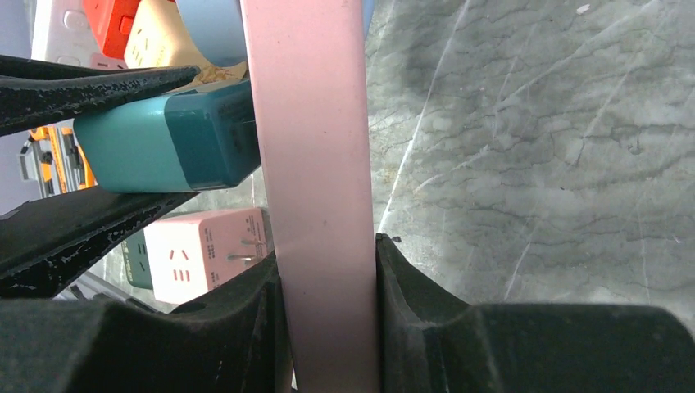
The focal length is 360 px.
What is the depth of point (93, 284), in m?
0.510
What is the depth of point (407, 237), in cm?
20.4
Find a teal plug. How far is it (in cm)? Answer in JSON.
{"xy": [172, 143], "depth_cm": 9.1}
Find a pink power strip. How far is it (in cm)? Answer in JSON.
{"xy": [206, 245], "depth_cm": 22.7}
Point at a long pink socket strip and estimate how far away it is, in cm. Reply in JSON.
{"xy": [305, 36], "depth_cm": 7.8}
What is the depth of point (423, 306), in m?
0.073
